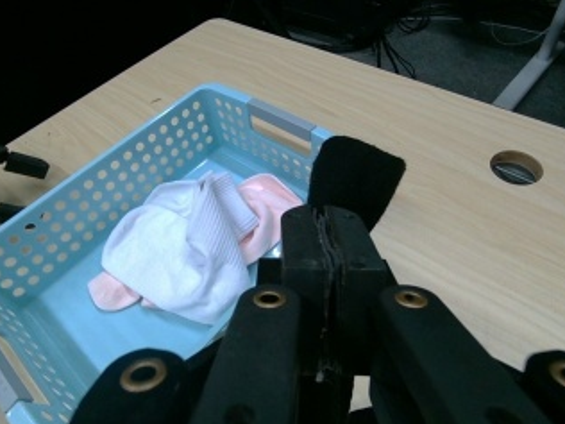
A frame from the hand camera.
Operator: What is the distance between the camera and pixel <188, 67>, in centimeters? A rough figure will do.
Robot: around 59 centimeters
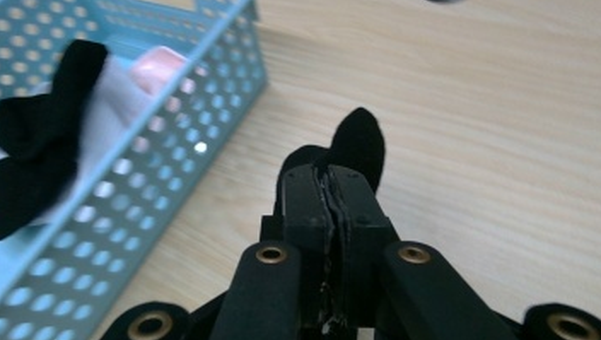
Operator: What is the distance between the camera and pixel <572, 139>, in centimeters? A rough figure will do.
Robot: around 24 centimeters
